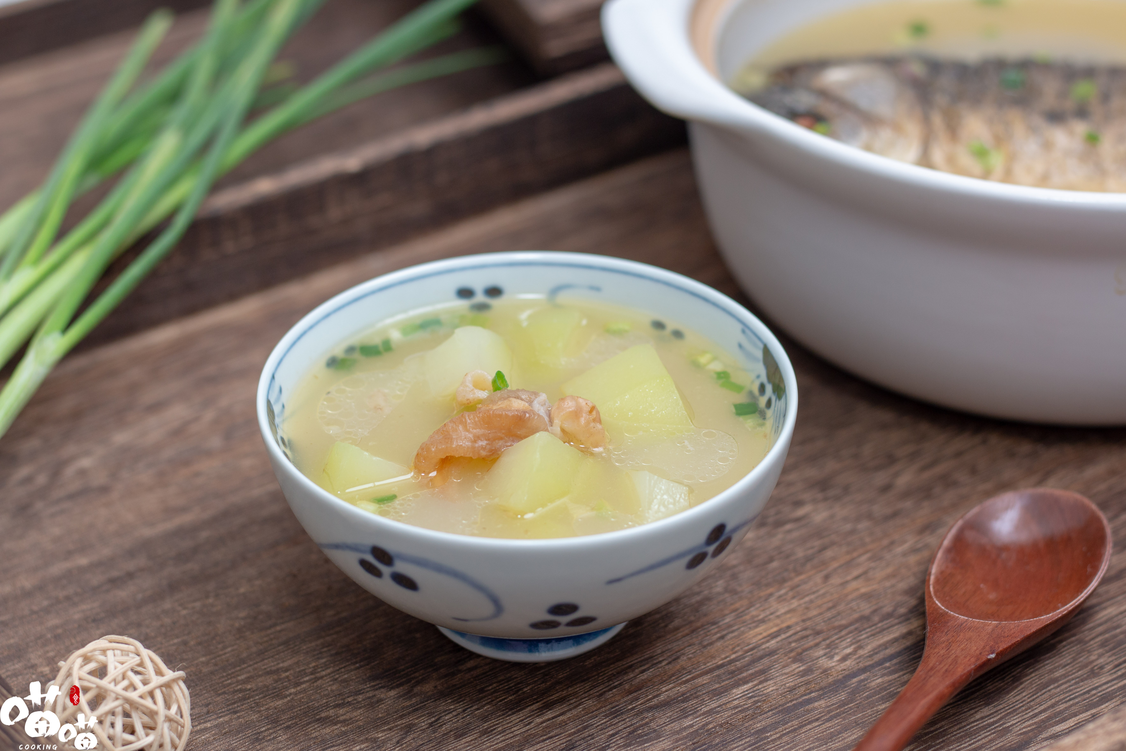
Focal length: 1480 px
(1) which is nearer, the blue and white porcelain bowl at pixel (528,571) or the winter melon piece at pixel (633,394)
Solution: the blue and white porcelain bowl
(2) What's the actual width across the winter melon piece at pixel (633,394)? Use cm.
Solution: approx. 2.7 cm
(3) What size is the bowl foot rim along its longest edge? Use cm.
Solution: approx. 3.9 cm
